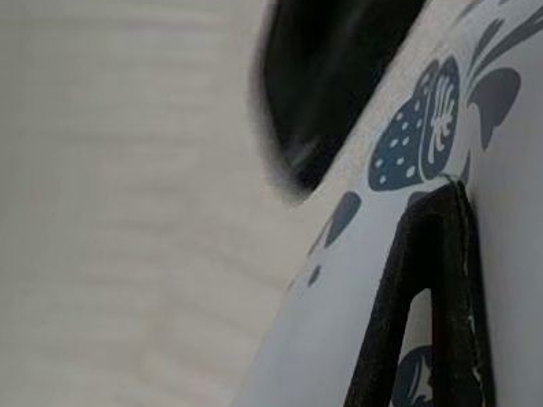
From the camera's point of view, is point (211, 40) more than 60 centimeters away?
no
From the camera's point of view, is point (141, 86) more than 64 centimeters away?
no
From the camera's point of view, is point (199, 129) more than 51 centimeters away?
no
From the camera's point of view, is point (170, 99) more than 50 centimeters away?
no
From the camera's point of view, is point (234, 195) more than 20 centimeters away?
yes
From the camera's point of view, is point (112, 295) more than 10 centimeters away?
yes
